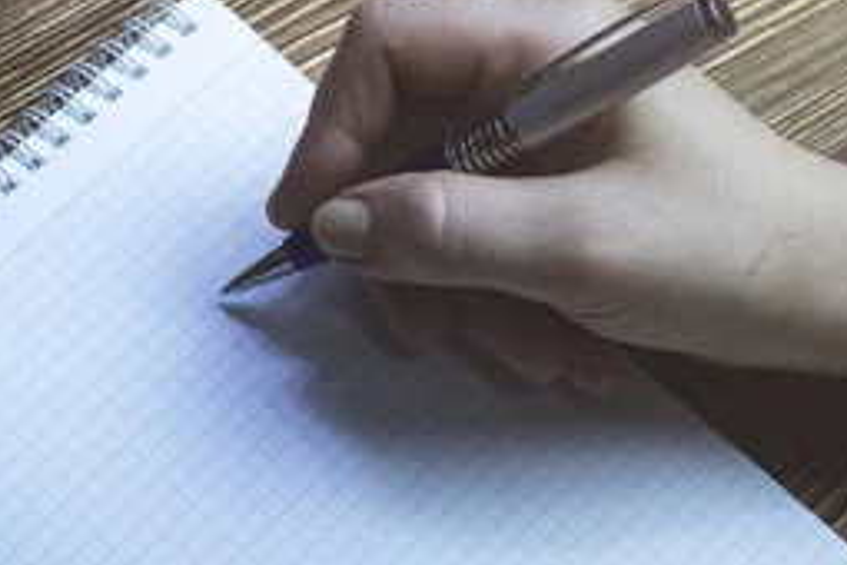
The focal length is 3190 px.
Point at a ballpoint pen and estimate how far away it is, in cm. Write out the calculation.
Position in the image: (549, 108)
Opposite edges: (224, 294), (722, 1)
Size in pixels = √((722 - 224)² + (294 - 1)²) = 578 px
Actual size ≈ 13.6 cm
Depth = focal length × actual size / size in pixels = 3190 × 13.6 / 578 = 75.1 cm
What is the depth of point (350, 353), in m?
0.803
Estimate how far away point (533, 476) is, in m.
0.793
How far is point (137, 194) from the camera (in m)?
0.811
